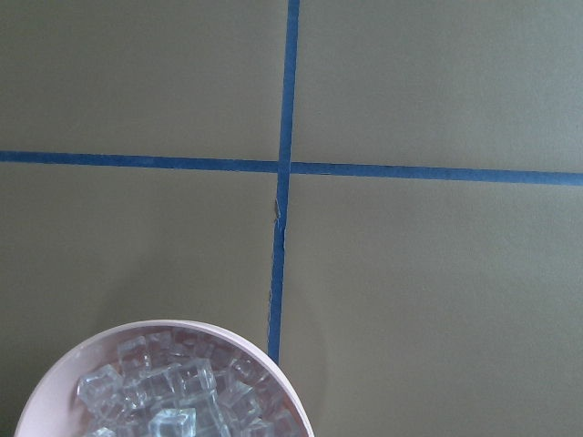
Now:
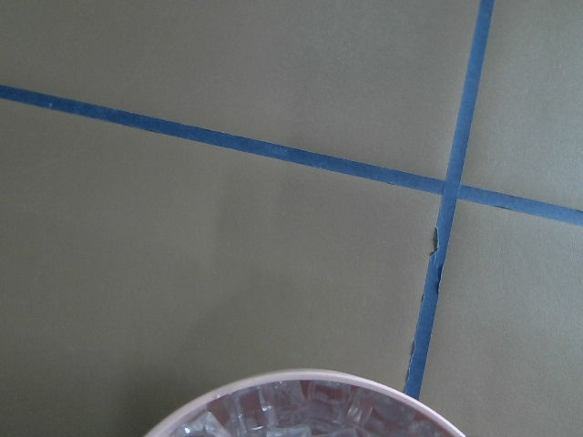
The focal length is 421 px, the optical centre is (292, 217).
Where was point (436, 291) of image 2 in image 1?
[283, 249]
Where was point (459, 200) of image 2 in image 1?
[291, 174]
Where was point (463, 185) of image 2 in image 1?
[292, 162]
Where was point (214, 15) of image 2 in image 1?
[79, 61]
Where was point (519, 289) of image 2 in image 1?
[346, 236]
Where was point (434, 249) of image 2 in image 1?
[276, 217]
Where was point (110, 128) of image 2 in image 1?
[17, 166]
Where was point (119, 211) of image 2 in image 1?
[36, 229]
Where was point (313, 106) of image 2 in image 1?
[167, 120]
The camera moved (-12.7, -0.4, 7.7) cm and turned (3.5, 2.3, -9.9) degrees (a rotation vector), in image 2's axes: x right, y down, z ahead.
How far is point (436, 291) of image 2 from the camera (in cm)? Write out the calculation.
Match in image 1: (283, 249)
Lens distortion: small
Corrected for the turn = (283, 249) rotated by (-3.5, -2.3, 9.9) degrees = (258, 271)
Disparity in x = 258 - 436 = -178 px
Pixels from centre = 258 - 292 = -34 px
Depth = (focal length * move right - pixels from centre * move ahead) / disparity = (421 * (-12.7) - (-34) * 7.7) / (-178) = (-5346.7 - (-261.8)) / (-178) = -5084.9 / (-178) = 28.6 cm
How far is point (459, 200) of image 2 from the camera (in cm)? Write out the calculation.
Match in image 1: (291, 174)
Lens distortion: small
Corrected for the turn = (291, 174) rotated by (-3.5, -2.3, 9.9) degrees = (279, 199)
Disparity in x = 279 - 459 = -180 px
Pixels from centre = 279 - 292 = -13 px
Depth = (focal length * move right - pixels from centre * move ahead) / disparity = (421 * (-12.7) - (-13) * 7.7) / (-180) = (-5346.7 - (-100.1)) / (-180) = -5246.6 / (-180) = 29.1 cm
